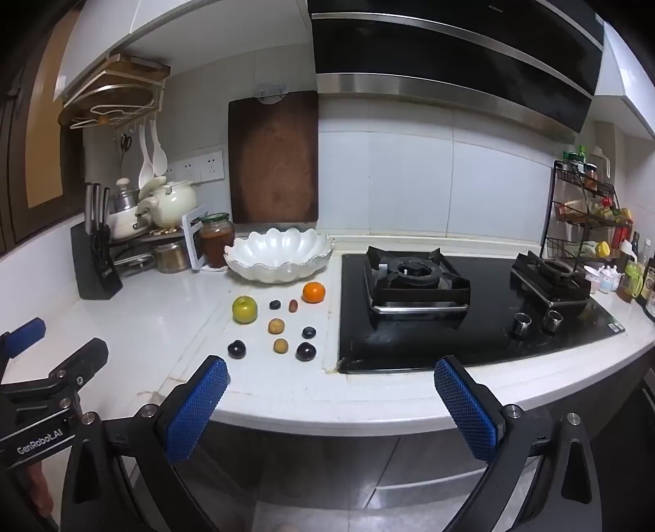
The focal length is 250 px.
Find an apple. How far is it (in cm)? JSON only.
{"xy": [245, 309], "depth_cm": 42.6}
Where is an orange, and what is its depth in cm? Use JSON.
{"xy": [314, 293], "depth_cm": 49.4}
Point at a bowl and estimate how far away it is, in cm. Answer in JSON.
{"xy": [278, 256], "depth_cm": 71.0}
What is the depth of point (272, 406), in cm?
28.6
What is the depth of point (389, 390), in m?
0.307
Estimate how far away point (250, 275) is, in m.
0.541
